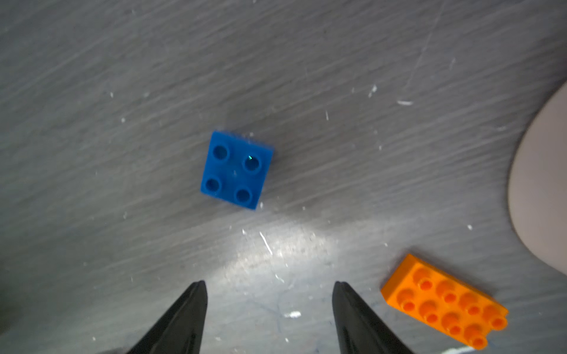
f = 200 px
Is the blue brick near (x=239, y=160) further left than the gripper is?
Yep

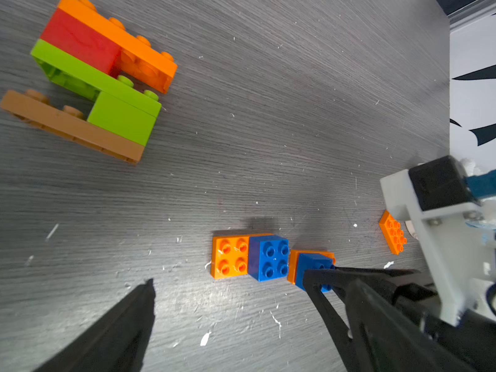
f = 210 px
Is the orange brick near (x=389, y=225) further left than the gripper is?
Nope

